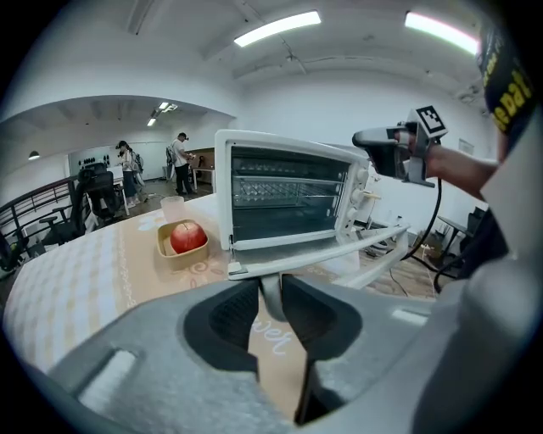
Input: Is an apple in the frame? Answer yes or no.
Output: Yes.
